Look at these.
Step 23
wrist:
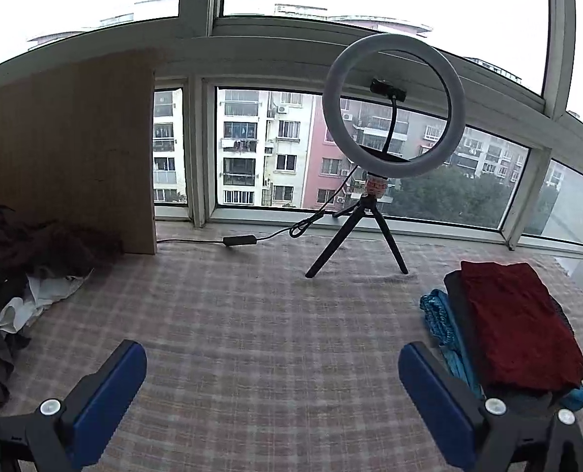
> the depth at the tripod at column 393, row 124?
0.461 m
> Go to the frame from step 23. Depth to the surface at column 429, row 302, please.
0.457 m
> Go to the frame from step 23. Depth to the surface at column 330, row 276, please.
0.548 m
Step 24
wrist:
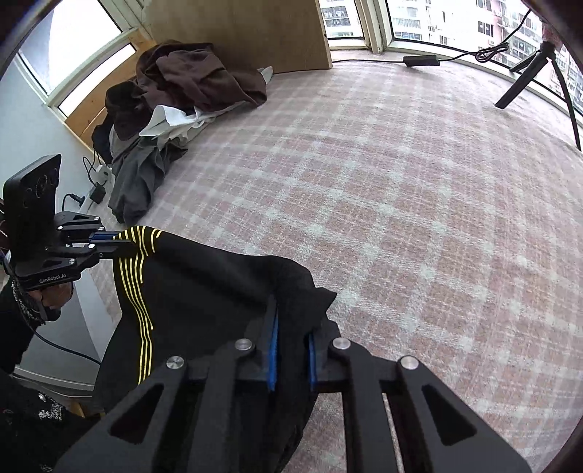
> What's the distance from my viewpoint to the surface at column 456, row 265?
0.126 m
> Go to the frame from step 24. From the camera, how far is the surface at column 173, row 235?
0.165 m
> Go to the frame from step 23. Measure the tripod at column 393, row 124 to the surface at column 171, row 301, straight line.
0.470 m
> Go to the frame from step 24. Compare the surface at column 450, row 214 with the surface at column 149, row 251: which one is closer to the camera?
The surface at column 450, row 214
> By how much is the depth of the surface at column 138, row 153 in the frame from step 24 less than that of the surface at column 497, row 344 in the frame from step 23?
0.058 m
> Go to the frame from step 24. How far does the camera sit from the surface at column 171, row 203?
0.270 m
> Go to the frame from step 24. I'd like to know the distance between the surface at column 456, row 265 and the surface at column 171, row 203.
0.323 m
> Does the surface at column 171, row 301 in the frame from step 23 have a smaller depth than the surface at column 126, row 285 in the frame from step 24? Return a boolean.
False
